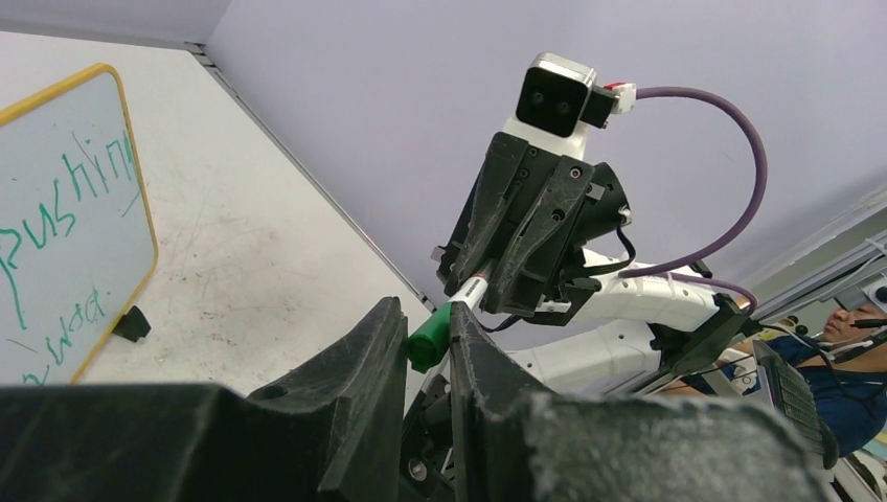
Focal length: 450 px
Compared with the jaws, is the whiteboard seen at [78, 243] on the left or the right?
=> Left.
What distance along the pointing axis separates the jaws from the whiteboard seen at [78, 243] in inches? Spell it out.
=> Six inches.
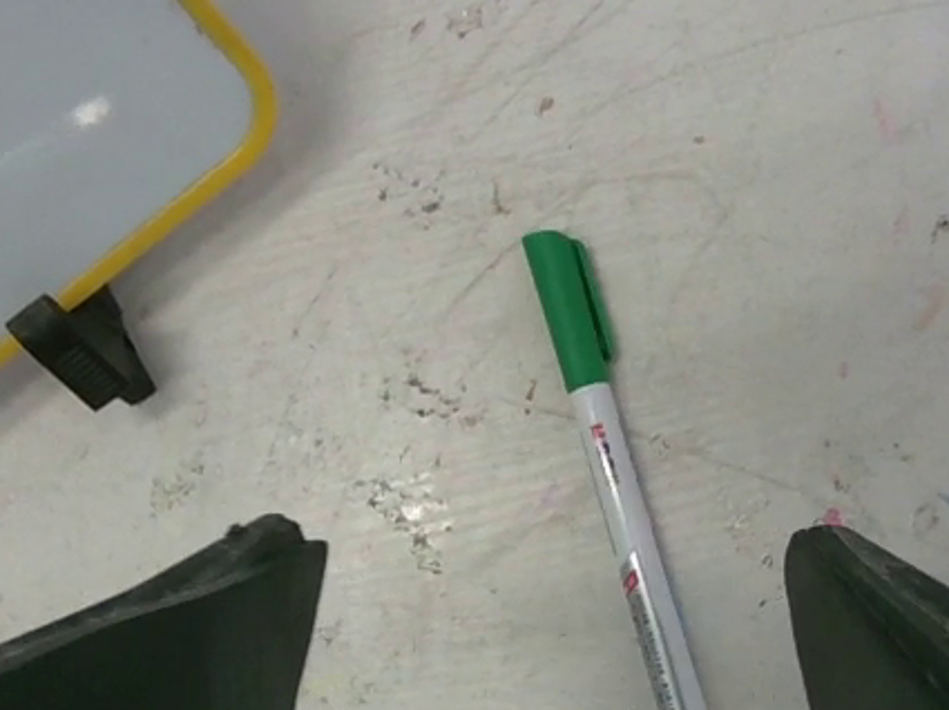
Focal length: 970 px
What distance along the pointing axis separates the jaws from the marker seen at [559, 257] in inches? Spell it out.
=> Four inches.
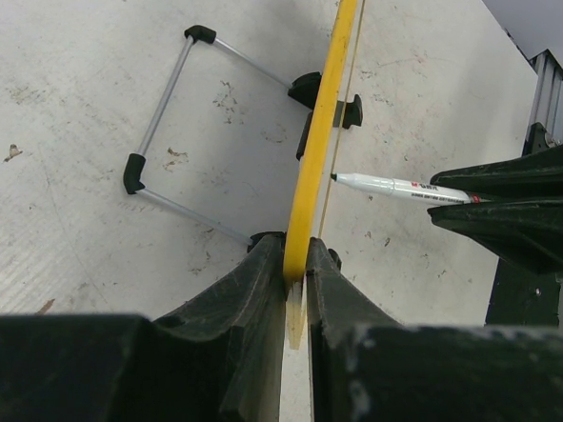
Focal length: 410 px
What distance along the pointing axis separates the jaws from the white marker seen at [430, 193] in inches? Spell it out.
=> Two inches.
